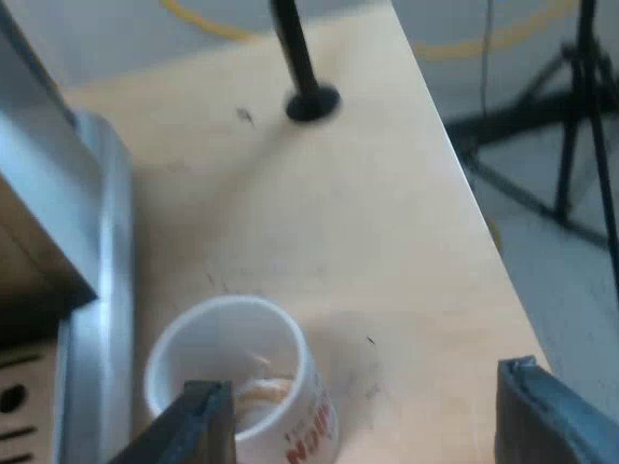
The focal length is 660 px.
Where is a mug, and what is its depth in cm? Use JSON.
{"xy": [297, 421], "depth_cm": 32.8}
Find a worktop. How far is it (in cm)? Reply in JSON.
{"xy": [351, 216], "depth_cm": 50.2}
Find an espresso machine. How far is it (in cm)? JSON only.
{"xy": [97, 249], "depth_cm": 43.3}
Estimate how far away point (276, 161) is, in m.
0.551
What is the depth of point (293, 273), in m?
0.479
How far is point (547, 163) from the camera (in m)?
1.563
